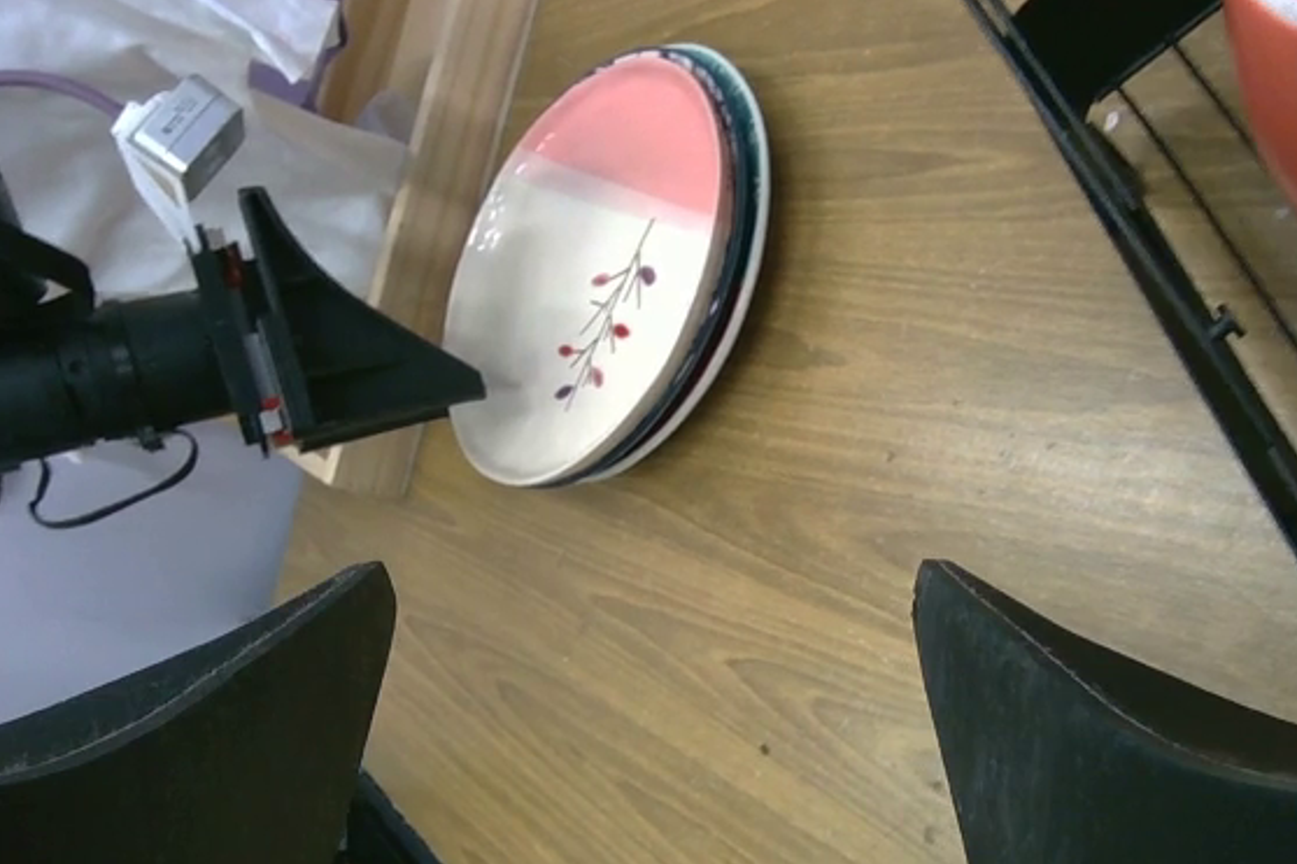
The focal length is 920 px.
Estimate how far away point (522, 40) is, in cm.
59.6
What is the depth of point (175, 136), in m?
0.370
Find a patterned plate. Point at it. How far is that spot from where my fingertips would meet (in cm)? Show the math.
Where the fingertips would meet: pixel (648, 585), depth: about 14.9 cm
Patterned plate: pixel (583, 285), depth: about 42.6 cm
Ahead = object depth - fingertip depth = 42.6 - 14.9 = 27.7 cm
Right of the fingertips: about -4.2 cm
Down from the fingertips: about -10.3 cm
Total distance = sqrt(ahead^2 + right^2 + down^2) = sqrt(27.7^2 + (-4.2)^2 + (-10.3)^2) = 29.8 cm
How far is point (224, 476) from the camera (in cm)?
77.8
